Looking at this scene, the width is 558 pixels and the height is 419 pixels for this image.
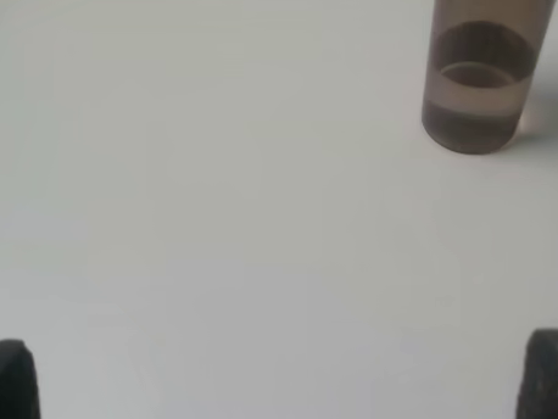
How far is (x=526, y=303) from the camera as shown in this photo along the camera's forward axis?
0.410 m

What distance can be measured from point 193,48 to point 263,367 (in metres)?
0.262

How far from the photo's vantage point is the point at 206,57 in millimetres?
538

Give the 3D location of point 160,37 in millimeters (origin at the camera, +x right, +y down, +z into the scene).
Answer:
(-90, -131, 553)

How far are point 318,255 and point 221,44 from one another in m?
0.201

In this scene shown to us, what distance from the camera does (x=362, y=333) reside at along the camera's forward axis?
0.400 metres

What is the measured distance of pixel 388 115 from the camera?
1.640 feet

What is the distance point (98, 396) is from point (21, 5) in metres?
0.343

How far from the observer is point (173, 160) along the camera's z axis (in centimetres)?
47.8

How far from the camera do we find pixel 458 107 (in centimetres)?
44.9

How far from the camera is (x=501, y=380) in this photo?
1.258 feet

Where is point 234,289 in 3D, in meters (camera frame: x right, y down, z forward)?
(-0.025, 0.045, 0.418)

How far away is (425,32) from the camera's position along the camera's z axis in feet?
1.808

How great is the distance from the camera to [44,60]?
53.9 centimetres

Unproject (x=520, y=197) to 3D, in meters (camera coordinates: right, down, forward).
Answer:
(0.146, -0.007, 0.455)

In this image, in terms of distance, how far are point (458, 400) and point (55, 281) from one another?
22.8cm

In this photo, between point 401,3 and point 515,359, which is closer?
point 515,359

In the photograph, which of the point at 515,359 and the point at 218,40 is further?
the point at 218,40

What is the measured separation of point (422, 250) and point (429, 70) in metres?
0.112

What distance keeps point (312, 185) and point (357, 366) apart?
124mm

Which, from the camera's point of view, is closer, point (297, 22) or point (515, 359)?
point (515, 359)
